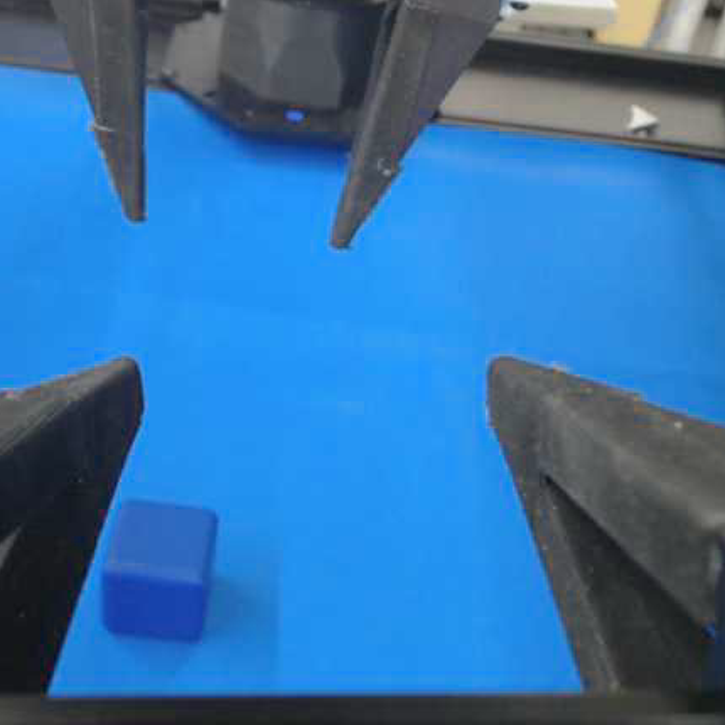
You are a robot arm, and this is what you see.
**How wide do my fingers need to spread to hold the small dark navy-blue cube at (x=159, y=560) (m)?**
About 0.041 meters

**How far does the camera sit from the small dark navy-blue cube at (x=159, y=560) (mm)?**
About 420 millimeters

